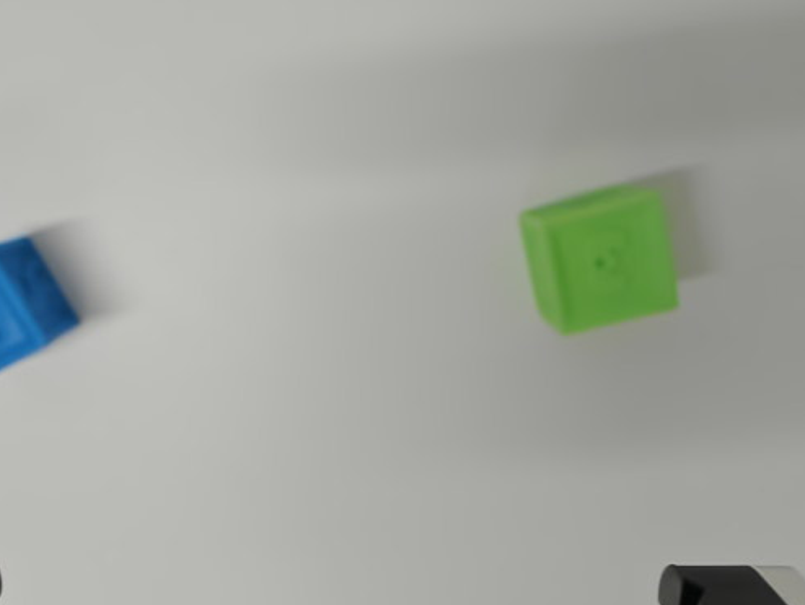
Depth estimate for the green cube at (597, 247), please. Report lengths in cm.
About 37.8 cm.

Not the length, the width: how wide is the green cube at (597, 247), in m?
About 0.064 m.

